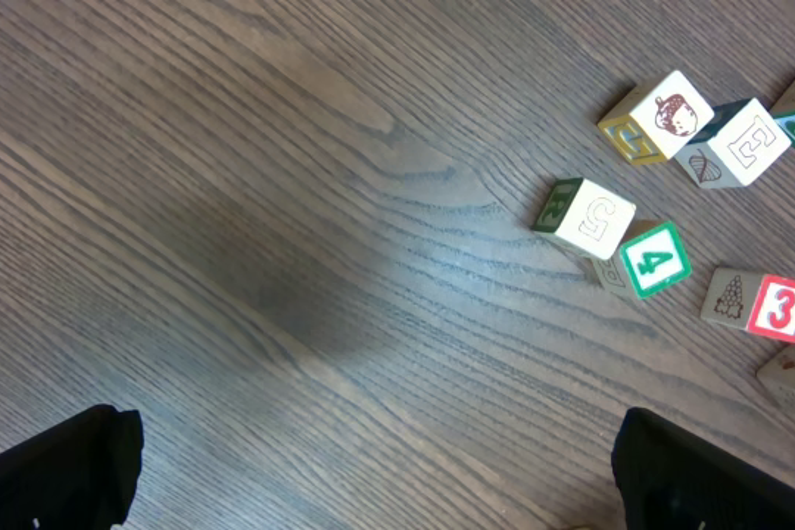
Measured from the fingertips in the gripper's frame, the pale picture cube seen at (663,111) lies 5.6 inches right, 1.6 inches up and 6.4 inches forward.
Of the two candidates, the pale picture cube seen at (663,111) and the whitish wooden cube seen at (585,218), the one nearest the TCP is the whitish wooden cube.
